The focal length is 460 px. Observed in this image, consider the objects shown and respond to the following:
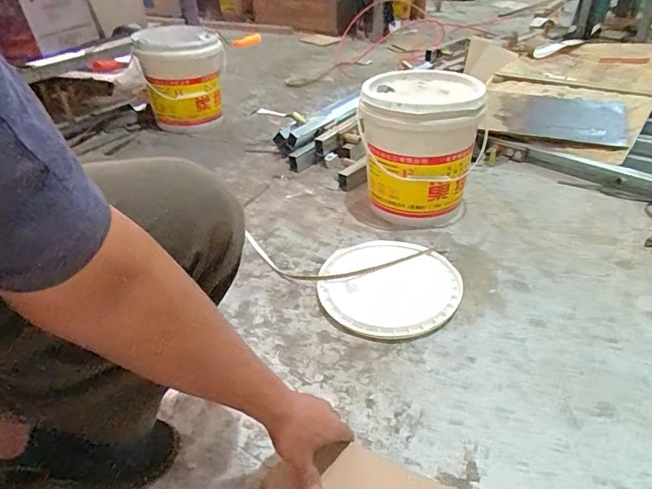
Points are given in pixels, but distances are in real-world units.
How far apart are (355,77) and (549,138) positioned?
112.2 centimetres

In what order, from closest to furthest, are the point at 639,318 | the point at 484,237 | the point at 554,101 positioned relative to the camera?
the point at 639,318
the point at 484,237
the point at 554,101

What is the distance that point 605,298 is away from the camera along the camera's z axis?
84.4 centimetres

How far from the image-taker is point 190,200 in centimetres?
42.4

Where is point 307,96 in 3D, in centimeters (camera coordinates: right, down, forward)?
(-7.6, -64.0, 197.7)

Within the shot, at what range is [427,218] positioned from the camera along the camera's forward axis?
1064mm

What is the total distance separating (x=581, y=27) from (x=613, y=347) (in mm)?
2215

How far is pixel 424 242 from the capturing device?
1.013 metres

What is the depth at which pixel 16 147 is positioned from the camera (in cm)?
22.2

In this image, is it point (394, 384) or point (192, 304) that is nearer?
point (192, 304)

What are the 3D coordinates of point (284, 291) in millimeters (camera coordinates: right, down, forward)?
(-81, 94, 911)

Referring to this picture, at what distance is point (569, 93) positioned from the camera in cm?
144.4

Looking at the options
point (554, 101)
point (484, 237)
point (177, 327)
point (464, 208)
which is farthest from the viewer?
point (554, 101)

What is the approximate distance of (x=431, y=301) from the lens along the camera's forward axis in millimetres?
827

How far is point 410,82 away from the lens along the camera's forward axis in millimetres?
1065

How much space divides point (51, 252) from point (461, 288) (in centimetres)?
74.2

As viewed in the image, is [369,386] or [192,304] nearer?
[192,304]

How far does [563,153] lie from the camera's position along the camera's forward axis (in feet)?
4.152

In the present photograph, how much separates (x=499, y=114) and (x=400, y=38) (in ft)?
4.357

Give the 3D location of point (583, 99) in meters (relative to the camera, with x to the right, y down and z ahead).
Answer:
(0.812, -0.455, 1.386)

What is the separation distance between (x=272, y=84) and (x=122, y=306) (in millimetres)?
1934

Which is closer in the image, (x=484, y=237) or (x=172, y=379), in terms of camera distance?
(x=172, y=379)

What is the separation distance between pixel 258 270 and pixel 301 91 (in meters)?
1.276
